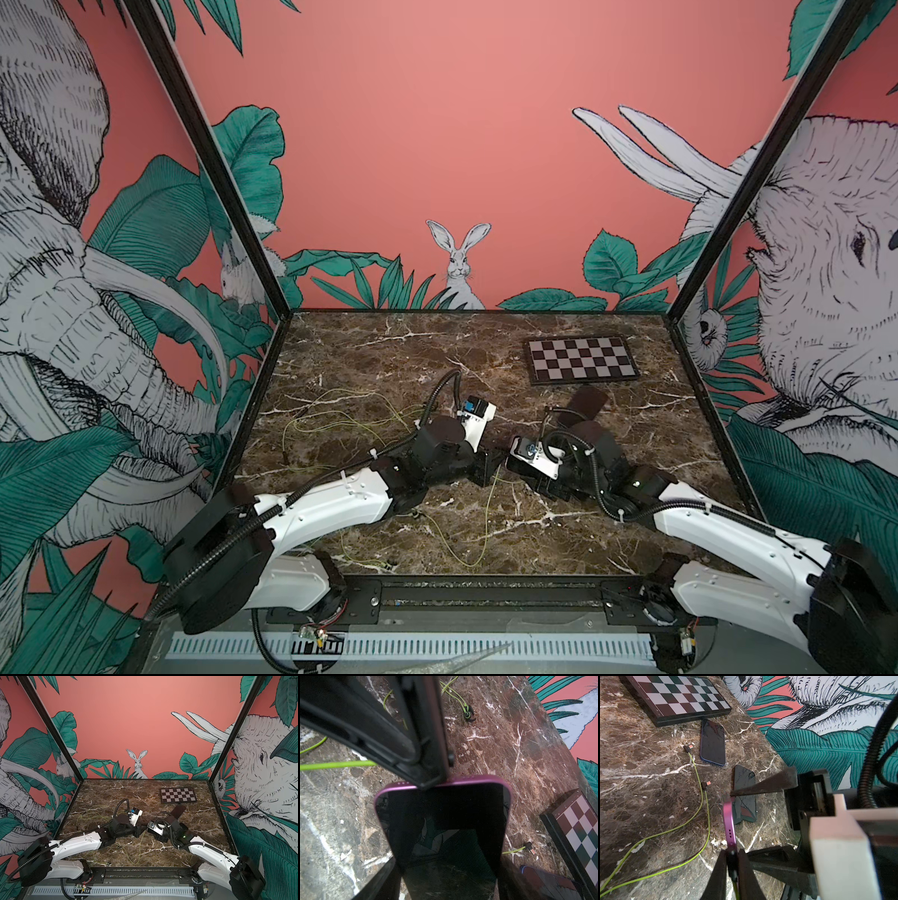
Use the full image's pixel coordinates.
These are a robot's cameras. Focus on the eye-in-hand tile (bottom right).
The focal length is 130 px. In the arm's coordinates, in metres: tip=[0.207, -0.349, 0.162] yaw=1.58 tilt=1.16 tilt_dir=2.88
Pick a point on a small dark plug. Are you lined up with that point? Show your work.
Small dark plug: at (732, 860)
Where the gripper would land if lowered straight down: (684, 867)
Gap right in the image ≈ -0.004 m
Gap up in the image ≈ -0.004 m
Image right, in the arm's axes = (cos(yaw), sin(yaw)) = (cos(1.58), sin(1.58)) = (-0.009, 1.000)
Image up, in the arm's axes = (-sin(yaw), cos(yaw)) = (-1.000, -0.009)
Move = gap right × image right + gap up × image up = -0.004 × (-0.009, 1.000) + (-0.004) × (-1.000, -0.009) = (0.004, -0.004) m
Target = tip + move = (0.207, -0.349) + (0.004, -0.004) = (0.211, -0.353) m
Length of the move = √(0.004² + (-0.004)²) = 0.006 m
Lined up (within 0.02 m)? 0.006 < 0.02, so yes
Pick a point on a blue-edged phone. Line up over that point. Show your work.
Blue-edged phone: at (713, 742)
Where the gripper would land if lowered straight down: (684, 867)
Gap right in the image ≈ 0.017 m
Gap up in the image ≈ 0.281 m
Image right, in the arm's axes = (cos(yaw), sin(yaw)) = (cos(1.58), sin(1.58)) = (-0.009, 1.000)
Image up, in the arm's axes = (-sin(yaw), cos(yaw)) = (-1.000, -0.009)
Move = gap right × image right + gap up × image up = 0.017 × (-0.009, 1.000) + 0.281 × (-1.000, -0.009) = (-0.281, 0.014) m
Target = tip + move = (0.207, -0.349) + (-0.281, 0.014) = (-0.074, -0.335) m
Length of the move = √((-0.281)² + 0.014²) = 0.281 m
Lined up already (within 0.02 m)? 0.281 ≥ 0.02, so no
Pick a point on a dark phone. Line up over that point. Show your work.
Dark phone: at (744, 776)
Where the gripper would land if lowered straight down: (684, 867)
Gap right in the image ≈ 0.121 m
Gap up in the image ≈ 0.210 m
Image right, in the arm's axes = (cos(yaw), sin(yaw)) = (cos(1.58), sin(1.58)) = (-0.009, 1.000)
Image up, in the arm's axes = (-sin(yaw), cos(yaw)) = (-1.000, -0.009)
Move = gap right × image right + gap up × image up = 0.121 × (-0.009, 1.000) + 0.210 × (-1.000, -0.009) = (-0.211, 0.119) m
Target = tip + move = (0.207, -0.349) + (-0.211, 0.119) = (-0.004, -0.230) m
Length of the move = √((-0.211)² + 0.119²) = 0.242 m
Lined up already (within 0.02 m)? 0.242 ≥ 0.02, so no
